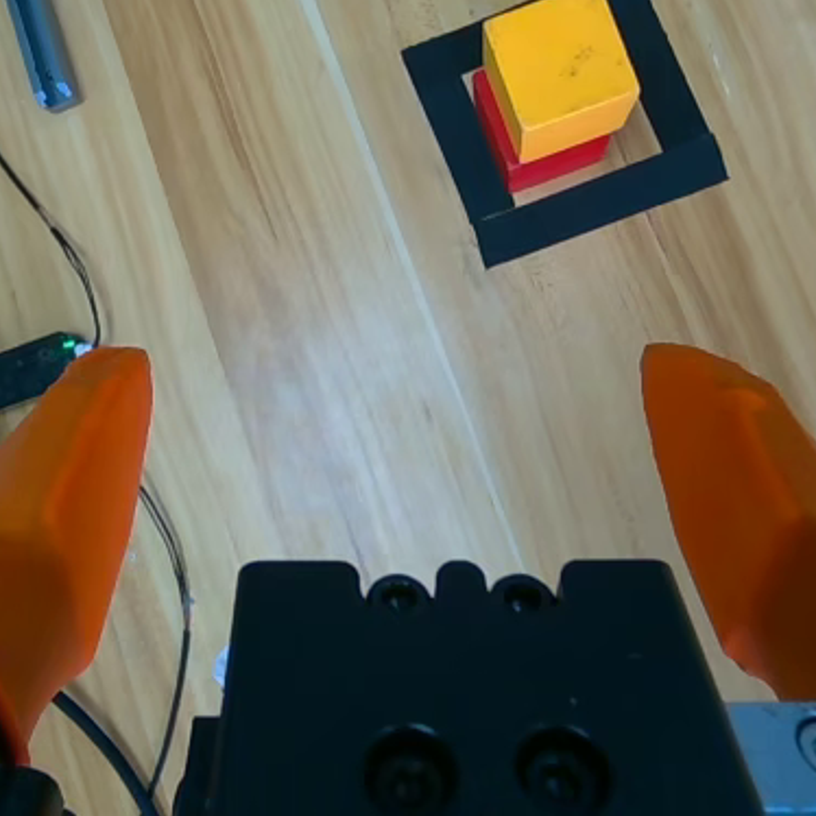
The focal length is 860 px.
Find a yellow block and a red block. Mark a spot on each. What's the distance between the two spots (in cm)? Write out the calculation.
Yellow block: at (561, 70), depth ≈ 27.3 cm
Red block: at (585, 156), depth ≈ 32.8 cm
Gap across the image ≈ 2.7 cm
Depth gap = 32.8 - 27.3 = 5.5 cm
Total distance = sqrt(gap across the image^2 + depth gap^2) = sqrt(2.7^2 + 5.5^2) = 6.1 cm
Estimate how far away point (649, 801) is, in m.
0.061
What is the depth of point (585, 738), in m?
0.066
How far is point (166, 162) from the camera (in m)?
0.380
